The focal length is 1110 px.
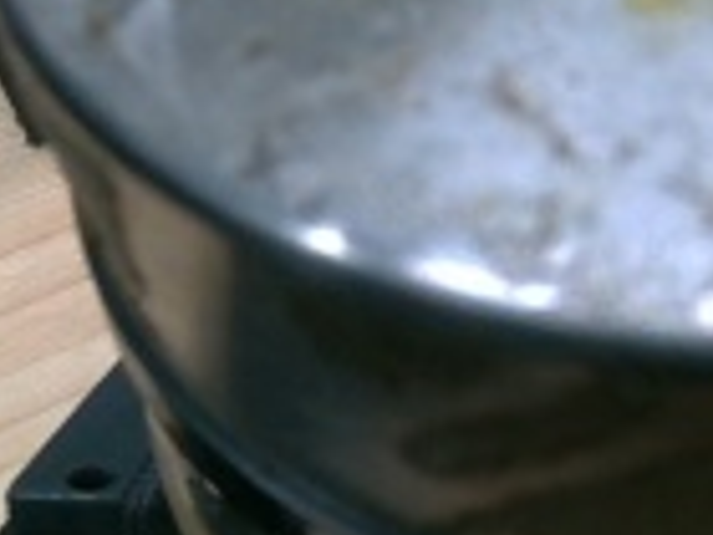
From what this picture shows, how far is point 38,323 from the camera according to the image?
192 millimetres

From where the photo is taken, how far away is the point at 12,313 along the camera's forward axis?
0.19 metres

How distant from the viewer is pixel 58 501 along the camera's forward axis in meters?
0.08

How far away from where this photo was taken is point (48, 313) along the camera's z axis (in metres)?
0.19

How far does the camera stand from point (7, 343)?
0.19 metres
